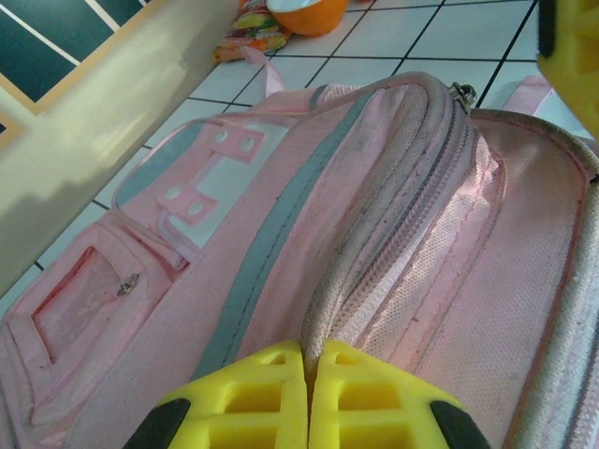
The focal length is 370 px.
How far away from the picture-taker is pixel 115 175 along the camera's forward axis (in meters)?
0.503

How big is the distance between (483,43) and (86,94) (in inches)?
18.73

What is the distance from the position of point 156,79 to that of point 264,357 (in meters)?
0.560

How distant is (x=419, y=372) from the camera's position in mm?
91

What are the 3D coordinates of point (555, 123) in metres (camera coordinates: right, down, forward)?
(0.198, -0.080, 0.282)

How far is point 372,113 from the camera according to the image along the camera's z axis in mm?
126

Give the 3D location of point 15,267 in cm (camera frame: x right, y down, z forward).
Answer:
(-35.3, 5.1, 45.8)

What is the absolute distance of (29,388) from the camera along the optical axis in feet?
0.720

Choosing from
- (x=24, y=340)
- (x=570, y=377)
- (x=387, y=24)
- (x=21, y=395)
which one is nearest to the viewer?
(x=570, y=377)

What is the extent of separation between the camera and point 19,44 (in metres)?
0.416

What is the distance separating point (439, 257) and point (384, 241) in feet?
0.062

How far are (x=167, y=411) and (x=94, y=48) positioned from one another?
0.544 meters

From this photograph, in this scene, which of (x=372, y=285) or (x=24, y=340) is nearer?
(x=372, y=285)

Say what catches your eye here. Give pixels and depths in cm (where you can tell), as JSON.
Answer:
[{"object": "colourful packet", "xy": [248, 33], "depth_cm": 52.4}, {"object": "pink backpack", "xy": [281, 234]}, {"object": "white-tiled bench", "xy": [393, 37], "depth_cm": 43.6}]

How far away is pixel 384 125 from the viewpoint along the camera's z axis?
12.0 cm

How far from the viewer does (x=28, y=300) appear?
287 mm

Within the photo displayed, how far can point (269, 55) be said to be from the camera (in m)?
0.524

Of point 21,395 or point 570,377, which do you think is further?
point 21,395
